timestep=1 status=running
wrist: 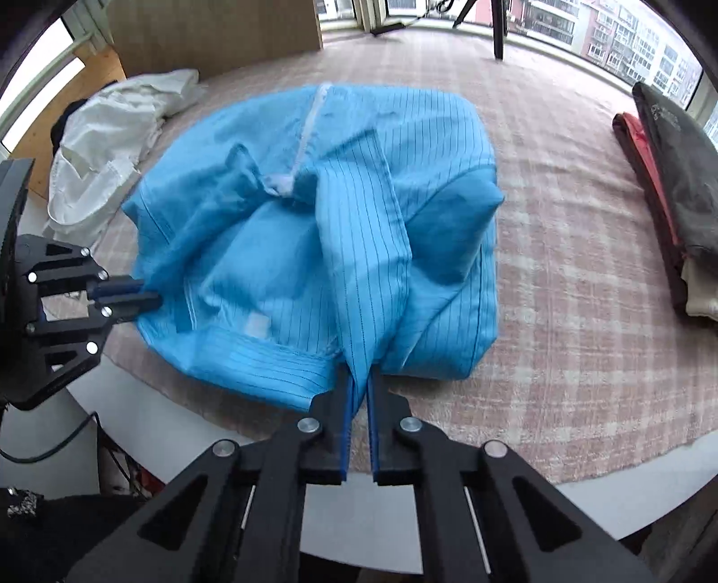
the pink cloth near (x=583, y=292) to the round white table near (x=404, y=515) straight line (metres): 0.256
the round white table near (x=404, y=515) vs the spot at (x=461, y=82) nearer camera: round white table near (x=404, y=515)
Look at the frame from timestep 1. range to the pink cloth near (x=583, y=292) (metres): 0.204
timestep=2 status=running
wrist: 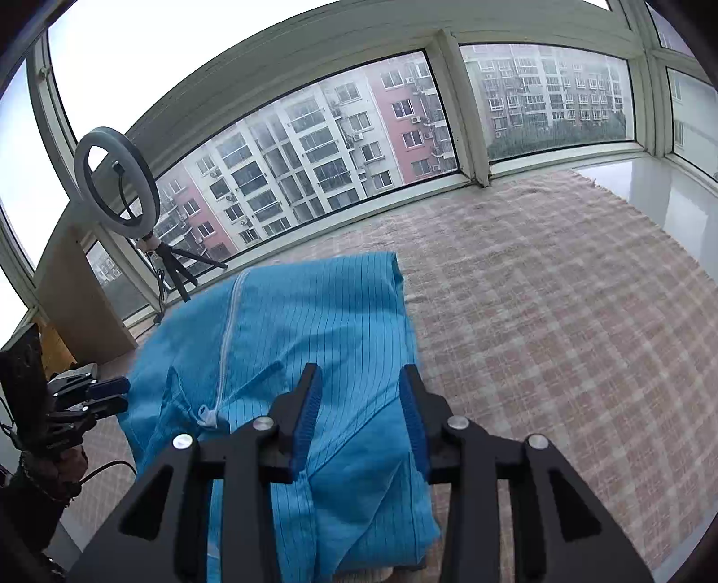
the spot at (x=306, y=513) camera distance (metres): 0.105
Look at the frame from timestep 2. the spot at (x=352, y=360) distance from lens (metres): 0.159
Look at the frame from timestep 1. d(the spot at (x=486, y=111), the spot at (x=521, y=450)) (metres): 0.410
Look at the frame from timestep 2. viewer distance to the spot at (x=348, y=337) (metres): 0.170
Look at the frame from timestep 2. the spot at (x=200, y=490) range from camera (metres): 0.054
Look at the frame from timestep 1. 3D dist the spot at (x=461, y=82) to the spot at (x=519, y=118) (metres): 0.121
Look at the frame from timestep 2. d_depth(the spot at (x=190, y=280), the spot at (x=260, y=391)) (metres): 0.450
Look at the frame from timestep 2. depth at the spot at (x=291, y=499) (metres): 0.109
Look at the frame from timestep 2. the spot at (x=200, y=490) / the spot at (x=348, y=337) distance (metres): 0.125
